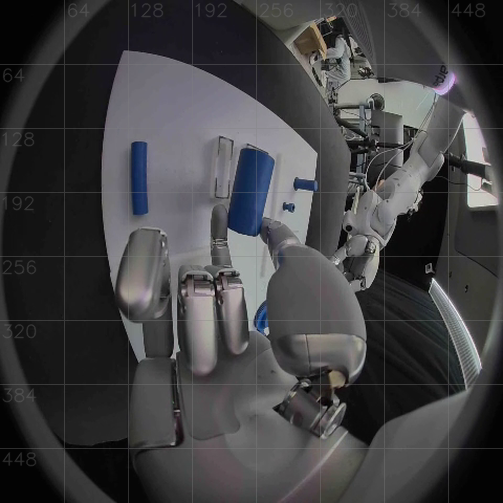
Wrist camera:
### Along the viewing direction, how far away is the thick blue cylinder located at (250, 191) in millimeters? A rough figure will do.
around 114 mm

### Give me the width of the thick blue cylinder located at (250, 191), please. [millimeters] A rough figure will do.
around 30 mm

